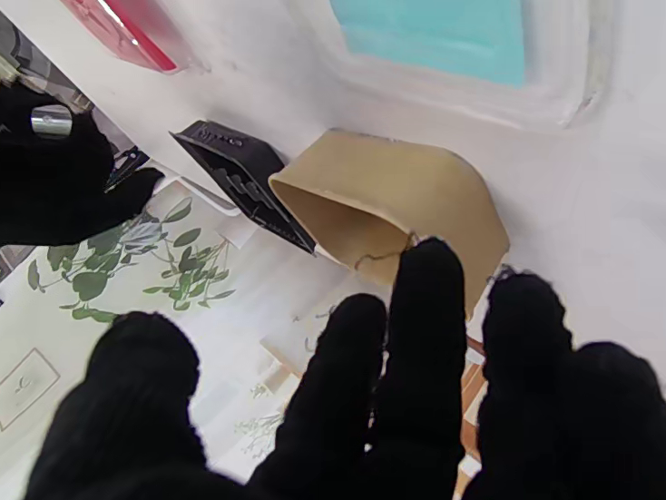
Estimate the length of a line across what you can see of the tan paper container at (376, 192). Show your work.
Physical span ≈ 14.5 cm
Opposite edges: (301, 154), (498, 265)
Span in pixels = √((498 - 301)² + (265 - 154)²) = 226 px
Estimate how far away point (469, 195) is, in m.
0.274
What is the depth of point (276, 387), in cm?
72.8
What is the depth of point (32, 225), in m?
0.246
